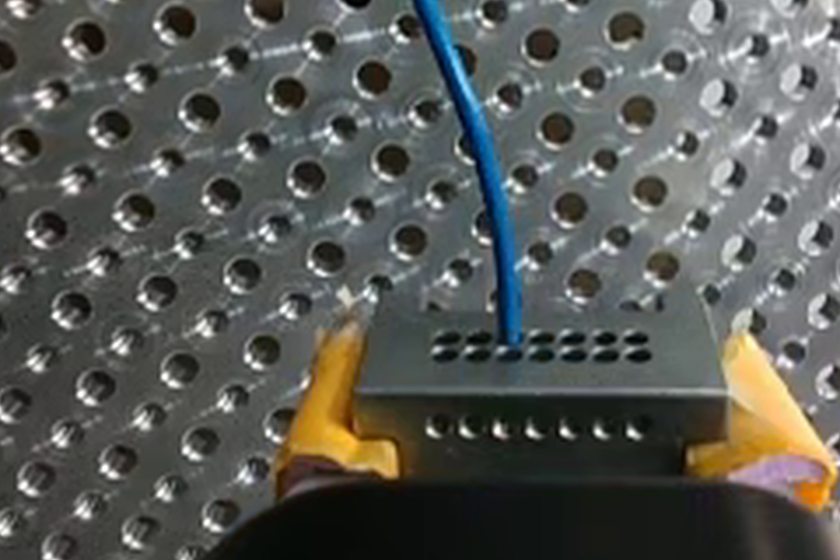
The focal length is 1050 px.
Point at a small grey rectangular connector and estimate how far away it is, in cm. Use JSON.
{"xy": [589, 400], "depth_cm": 12.2}
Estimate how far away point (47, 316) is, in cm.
24.9
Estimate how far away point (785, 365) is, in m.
0.274
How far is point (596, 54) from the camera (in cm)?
24.8
